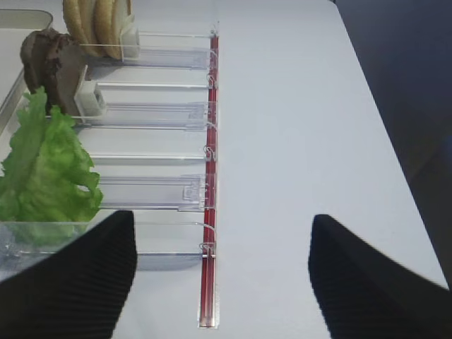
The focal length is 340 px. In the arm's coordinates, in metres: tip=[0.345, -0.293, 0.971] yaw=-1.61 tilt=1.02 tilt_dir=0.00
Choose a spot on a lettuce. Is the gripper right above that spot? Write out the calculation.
Lettuce: pixel (46, 167)
Spot straight below the gripper: (237, 330)
Gap right in the picture: about -0.142 m
Gap up in the picture: about 0.099 m
Picture right, in the arm's axes = (cos(yaw), sin(yaw)) = (cos(-1.61), sin(-1.61)) = (-0.039, -0.999)
Picture up, in the arm's axes = (-sin(yaw), cos(yaw)) = (0.999, -0.039)
Move = gap right * picture right + gap up * picture up = -0.142 * (-0.039, -0.999) + 0.099 * (0.999, -0.039) = (0.104, 0.138) m
Goal = tip + move = (0.345, -0.293) + (0.104, 0.138) = (0.449, -0.155) m
Distance to move = sqrt(0.104^2 + 0.138^2) = 0.173 m
Lined up (within 0.02 m)? 0.173 >= 0.02, so no
